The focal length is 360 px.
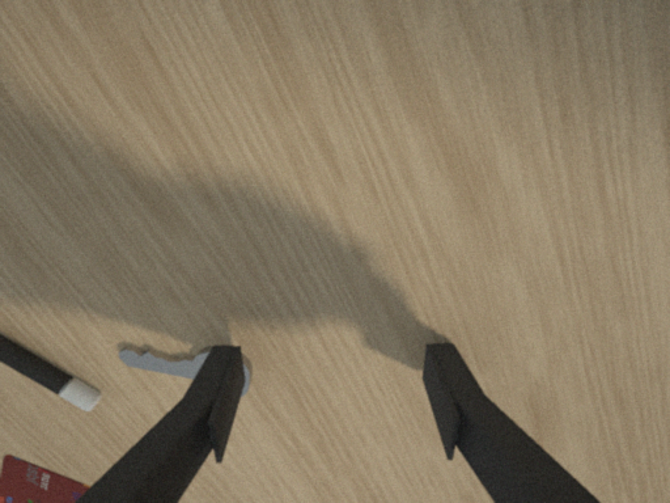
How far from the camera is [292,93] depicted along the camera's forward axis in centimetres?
9.2

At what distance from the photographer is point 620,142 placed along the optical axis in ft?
0.29

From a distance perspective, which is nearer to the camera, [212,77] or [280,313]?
[212,77]

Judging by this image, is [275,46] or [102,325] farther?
[102,325]

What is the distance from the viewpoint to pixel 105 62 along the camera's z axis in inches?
3.66

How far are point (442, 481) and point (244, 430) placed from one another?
3.31 inches

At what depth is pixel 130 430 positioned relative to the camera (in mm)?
155

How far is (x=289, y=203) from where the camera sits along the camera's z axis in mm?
104

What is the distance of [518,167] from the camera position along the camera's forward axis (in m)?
0.09

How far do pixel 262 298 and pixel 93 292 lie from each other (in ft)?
0.20

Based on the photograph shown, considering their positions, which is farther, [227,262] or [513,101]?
[227,262]

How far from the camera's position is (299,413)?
0.461 feet

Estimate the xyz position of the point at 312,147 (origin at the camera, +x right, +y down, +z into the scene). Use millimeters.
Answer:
(-6, -28, 97)

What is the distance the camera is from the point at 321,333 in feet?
0.40

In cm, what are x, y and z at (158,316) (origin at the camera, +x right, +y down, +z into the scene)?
(-6.1, 2.3, 12.7)

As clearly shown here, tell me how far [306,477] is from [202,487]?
0.05 metres
